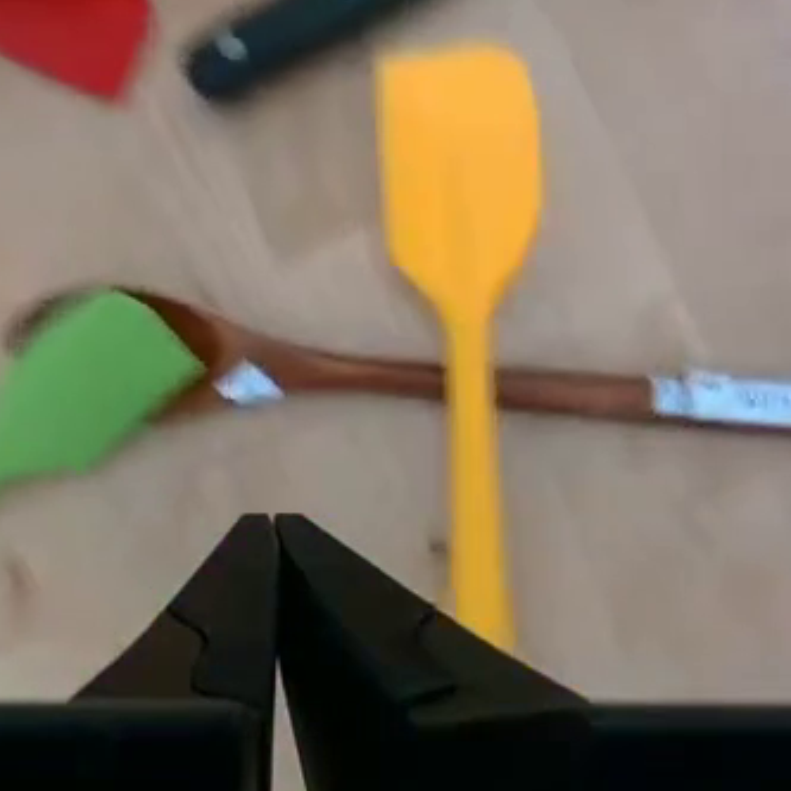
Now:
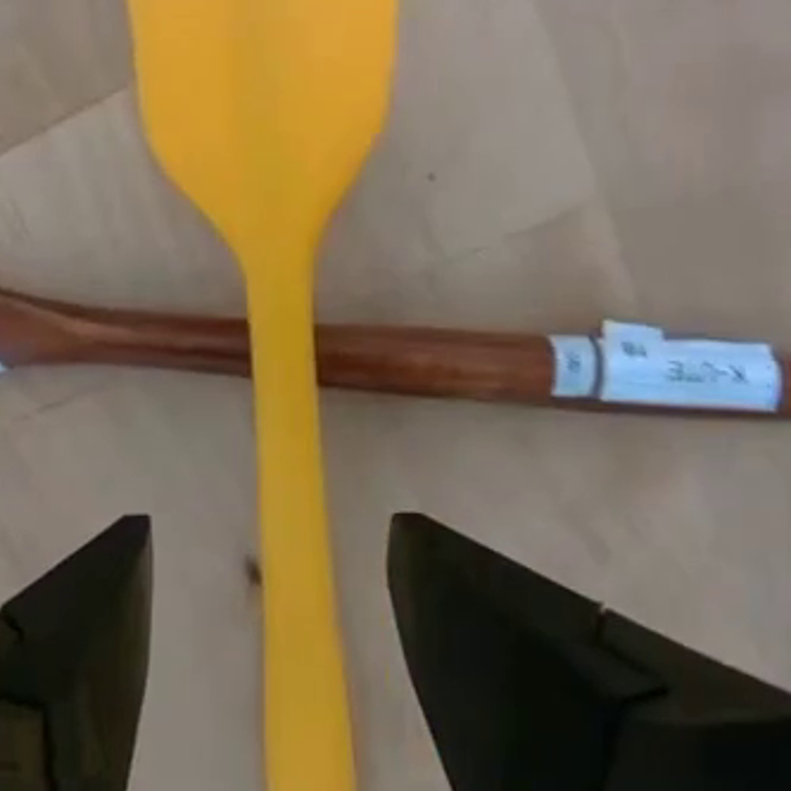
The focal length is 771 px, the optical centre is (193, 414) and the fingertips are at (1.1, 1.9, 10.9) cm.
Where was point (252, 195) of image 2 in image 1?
[457, 275]
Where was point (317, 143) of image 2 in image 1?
[495, 246]
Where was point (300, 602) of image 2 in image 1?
[481, 567]
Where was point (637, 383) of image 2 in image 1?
[715, 406]
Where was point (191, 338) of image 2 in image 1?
[405, 375]
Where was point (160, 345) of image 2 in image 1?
[384, 379]
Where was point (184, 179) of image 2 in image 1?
[409, 264]
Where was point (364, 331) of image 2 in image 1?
[524, 372]
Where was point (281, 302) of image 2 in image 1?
[470, 348]
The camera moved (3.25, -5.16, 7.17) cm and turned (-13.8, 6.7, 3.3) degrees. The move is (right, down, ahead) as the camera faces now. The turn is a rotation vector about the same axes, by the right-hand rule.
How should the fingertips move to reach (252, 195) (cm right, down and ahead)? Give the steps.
In image 1: (457, 275)
Lens distortion: small
Without the rotation = (457, 275) rotated by (13.8, -6.7, -3.3) degrees = (362, 65)
Disparity in y = 65 - 195 = -130 px
Pixels from centre = 65 - 414 = -349 px
Depth = (focal length · move down - pixels from centre · move ahead) / disparity = (771 · (-5.16) - (-349) · 7.17) / (-130) = (-3978.36 - (-2502.33)) / (-130) = -1476.03 / (-130) = 11.4 cm
Right of the camera = (x - centre x) · depth / focal length = (252 - 193) · 11.4 / 771 = 0.9 cm
Down from the camera = (y - centre y) · depth / focal length = (195 - 414) · 11.4 / 771 = -3.2 cm
Offset = (right, down, depth) - fingertips = (0.9, -3.2, 11.4) - (1.1, 1.9, 10.9) = (-0.2, -5.1, 0.5) cm
Would the fingertips close on that exact spot? no
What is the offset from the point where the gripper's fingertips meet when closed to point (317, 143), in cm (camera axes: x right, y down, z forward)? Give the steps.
In image 1: (495, 246)
Lens distortion: small
Without the rotation = (495, 246) rotated by (13.8, -6.7, -3.3) degrees = (400, 31)
Disparity in y = 31 - 143 = -112 px
Pixels from centre = 31 - 414 = -383 px
Depth = (focal length · move down - pixels from centre · move ahead) / disparity = (771 · (-5.16) - (-383) · 7.17) / (-112) = (-3978.36 - (-2746.11)) / (-112) = -1232.25 / (-112) = 11.0 cm
Right of the camera = (x - centre x) · depth / focal length = (317 - 193) · 11.0 / 771 = 1.8 cm
Down from the camera = (y - centre y) · depth / focal length = (143 - 414) · 11.0 / 771 = -3.9 cm
Offset = (right, down, depth) - fingertips = (1.8, -3.9, 11.0) - (1.1, 1.9, 10.9) = (0.7, -5.8, 0.1) cm
Would the fingertips close on that exact spot? no
